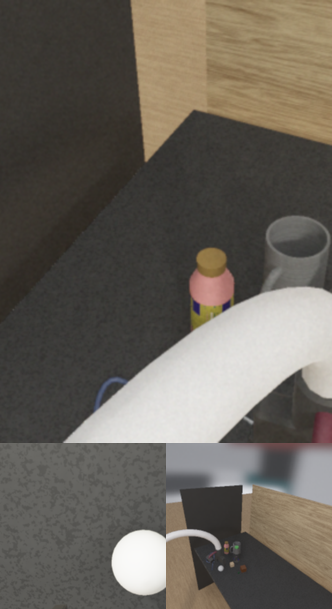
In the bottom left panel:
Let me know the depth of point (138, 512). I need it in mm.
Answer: 165 millimetres.
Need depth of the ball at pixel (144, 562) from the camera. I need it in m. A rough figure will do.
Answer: 0.13 metres.
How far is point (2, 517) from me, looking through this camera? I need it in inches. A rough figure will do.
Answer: 7 inches.
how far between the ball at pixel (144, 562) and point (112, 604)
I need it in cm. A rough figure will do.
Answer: 8 centimetres.
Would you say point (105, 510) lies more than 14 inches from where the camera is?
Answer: Nope.
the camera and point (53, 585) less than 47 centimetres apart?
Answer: Yep.
